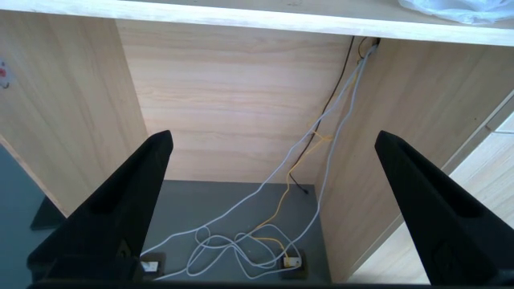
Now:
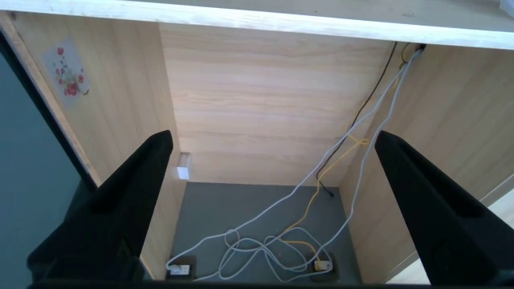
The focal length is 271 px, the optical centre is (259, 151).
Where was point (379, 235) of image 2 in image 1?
[343, 231]
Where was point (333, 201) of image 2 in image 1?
[308, 199]
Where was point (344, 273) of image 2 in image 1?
[313, 269]
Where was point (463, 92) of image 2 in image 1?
[407, 86]
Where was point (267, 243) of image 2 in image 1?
[237, 240]
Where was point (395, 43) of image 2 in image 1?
[352, 38]
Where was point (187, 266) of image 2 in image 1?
[155, 263]
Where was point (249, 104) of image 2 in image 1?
[214, 101]
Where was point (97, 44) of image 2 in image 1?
[25, 38]
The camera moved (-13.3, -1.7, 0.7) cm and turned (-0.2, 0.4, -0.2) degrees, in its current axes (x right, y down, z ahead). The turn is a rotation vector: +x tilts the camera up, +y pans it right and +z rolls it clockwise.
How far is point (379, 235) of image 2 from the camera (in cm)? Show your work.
Match in image 1: (343, 231)
Lens distortion: small
Corrected for the turn = (343, 231) rotated by (0.2, -0.4, 0.2) degrees = (341, 230)
Shift in x = 341 - 379 = -38 px
Pixels from centre = 341 - 259 = 82 px
Depth = (focal length * move right - pixels from centre * move ahead) / shift = (271 * (-13.3) - 82 * 0.7) / (-38) = (-3604.3 - 57.4) / (-38) = -3661.7 / (-38) = 96.4 cm
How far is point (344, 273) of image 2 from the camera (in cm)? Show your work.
Match in image 1: (313, 269)
Lens distortion: small
Corrected for the turn = (313, 269) rotated by (0.2, -0.4, 0.2) degrees = (311, 268)
Shift in x = 311 - 344 = -33 px
Pixels from centre = 311 - 259 = 52 px
Depth = (focal length * move right - pixels from centre * move ahead) / shift = (271 * (-13.3) - 52 * 0.7) / (-33) = (-3604.3 - 36.4) / (-33) = -3640.7 / (-33) = 110.3 cm
